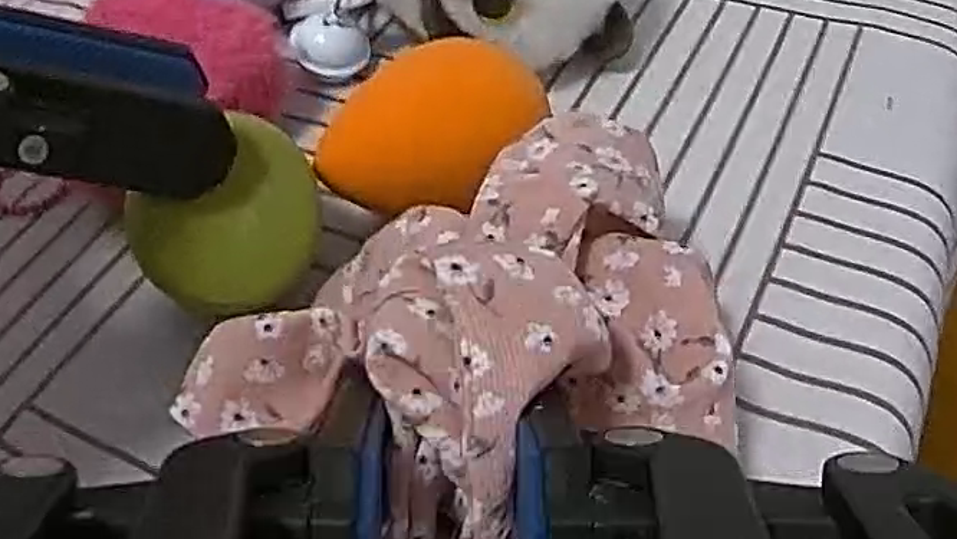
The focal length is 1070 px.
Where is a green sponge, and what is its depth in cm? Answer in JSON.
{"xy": [224, 252], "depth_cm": 20.0}
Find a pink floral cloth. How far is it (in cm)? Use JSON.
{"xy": [559, 285], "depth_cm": 13.8}
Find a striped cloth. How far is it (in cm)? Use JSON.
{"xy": [831, 76], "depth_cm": 26.6}
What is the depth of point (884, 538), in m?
0.07
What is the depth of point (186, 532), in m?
0.08
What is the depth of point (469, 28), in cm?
25.8
